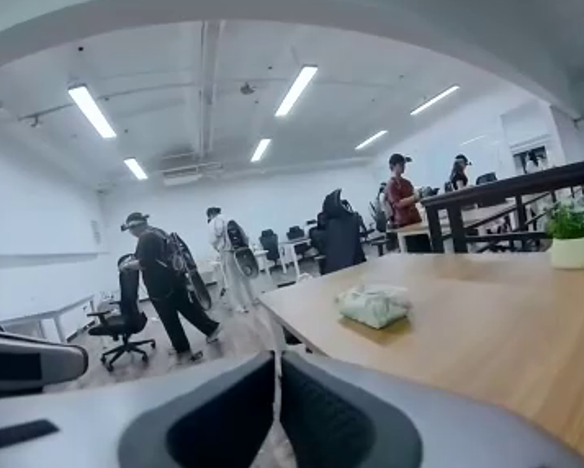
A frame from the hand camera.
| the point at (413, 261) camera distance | 3 ft |
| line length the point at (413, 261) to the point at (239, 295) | 9 ft |
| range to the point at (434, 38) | 5 ft |
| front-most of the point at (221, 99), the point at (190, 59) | The point at (190, 59) |
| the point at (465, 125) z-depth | 15 ft |
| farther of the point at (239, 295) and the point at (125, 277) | The point at (239, 295) |
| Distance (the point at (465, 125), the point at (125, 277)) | 22 ft |
